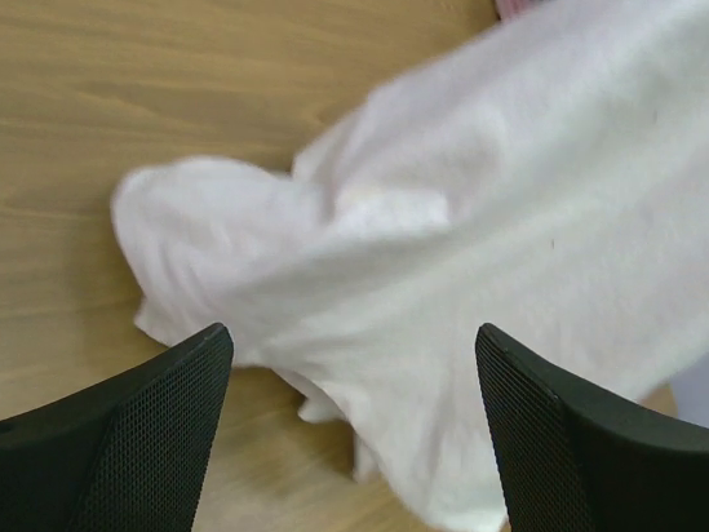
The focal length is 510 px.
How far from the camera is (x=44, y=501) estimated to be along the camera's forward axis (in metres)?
0.066

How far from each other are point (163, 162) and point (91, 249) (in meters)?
0.079

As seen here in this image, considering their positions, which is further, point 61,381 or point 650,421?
point 61,381

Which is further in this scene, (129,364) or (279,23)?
(279,23)

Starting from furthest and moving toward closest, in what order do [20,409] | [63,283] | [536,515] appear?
[63,283]
[20,409]
[536,515]

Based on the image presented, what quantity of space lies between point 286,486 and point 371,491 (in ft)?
0.245

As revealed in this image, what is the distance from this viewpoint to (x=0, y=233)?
28.1 centimetres

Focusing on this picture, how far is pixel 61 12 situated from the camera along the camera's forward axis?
1.095 ft

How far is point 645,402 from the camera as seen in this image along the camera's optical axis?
68.7 cm

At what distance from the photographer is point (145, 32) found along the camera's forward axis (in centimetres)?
36.7

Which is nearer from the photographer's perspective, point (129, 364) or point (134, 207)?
point (134, 207)

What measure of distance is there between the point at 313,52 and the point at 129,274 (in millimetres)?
270

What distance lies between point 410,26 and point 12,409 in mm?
521

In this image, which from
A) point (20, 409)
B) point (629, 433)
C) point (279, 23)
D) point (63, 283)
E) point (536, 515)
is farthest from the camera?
point (279, 23)

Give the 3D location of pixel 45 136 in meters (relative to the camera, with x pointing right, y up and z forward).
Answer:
(-0.186, 0.078, 0.308)

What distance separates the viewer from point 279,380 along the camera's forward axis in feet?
1.180

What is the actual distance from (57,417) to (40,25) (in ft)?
1.099

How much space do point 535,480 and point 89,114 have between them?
1.112ft

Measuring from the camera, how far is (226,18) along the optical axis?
0.415m

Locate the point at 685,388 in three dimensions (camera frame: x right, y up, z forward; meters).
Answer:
(0.522, -0.193, 0.771)

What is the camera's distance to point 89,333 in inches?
11.61

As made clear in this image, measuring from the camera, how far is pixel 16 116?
301 millimetres

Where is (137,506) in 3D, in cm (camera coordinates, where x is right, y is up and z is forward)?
(-3.9, -4.3, 9.1)
